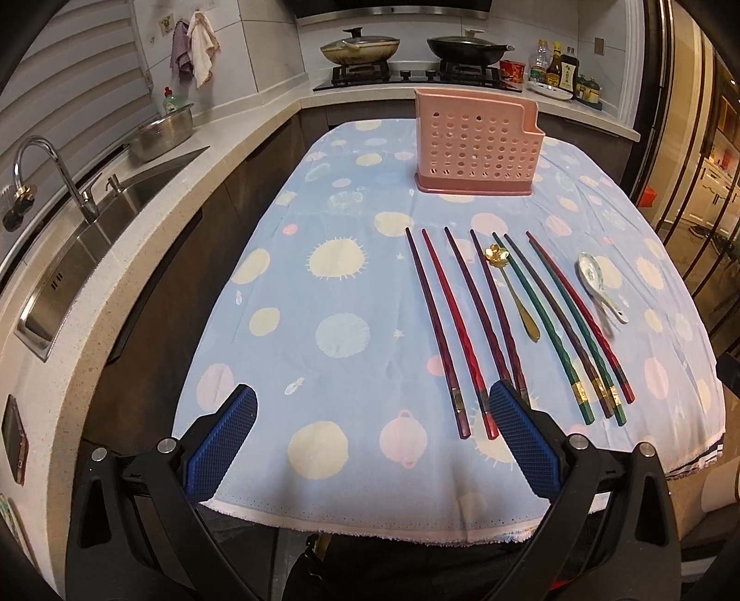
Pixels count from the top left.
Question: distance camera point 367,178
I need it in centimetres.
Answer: 41.8 cm.

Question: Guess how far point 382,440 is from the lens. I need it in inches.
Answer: 7.4 in.

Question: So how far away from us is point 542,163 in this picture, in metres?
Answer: 0.447 m.

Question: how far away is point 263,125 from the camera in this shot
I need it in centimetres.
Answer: 56.5 cm.

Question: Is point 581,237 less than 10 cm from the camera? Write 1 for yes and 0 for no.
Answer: 0

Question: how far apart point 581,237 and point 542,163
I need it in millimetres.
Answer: 243 mm.

